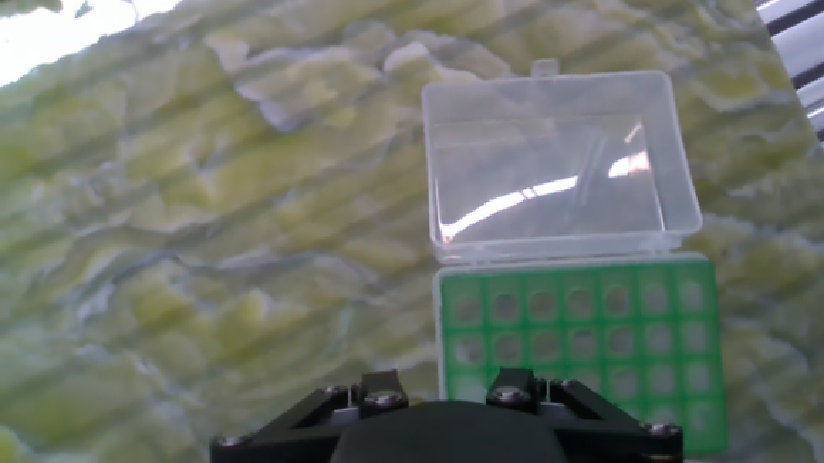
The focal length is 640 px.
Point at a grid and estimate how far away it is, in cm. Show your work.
Location: (611, 325)
Opposite edges: (445, 366), (720, 356)
Size in the image = sqrt((720 - 445)^2 + (366 - 356)^2) = 275 px
Physical size ≈ 12.0 cm
Depth = focal length * physical size / size in the image = 640 * 12.0 / 275 = 27.9 cm
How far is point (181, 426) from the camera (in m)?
0.399
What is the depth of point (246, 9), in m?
0.413
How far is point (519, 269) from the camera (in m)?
0.285
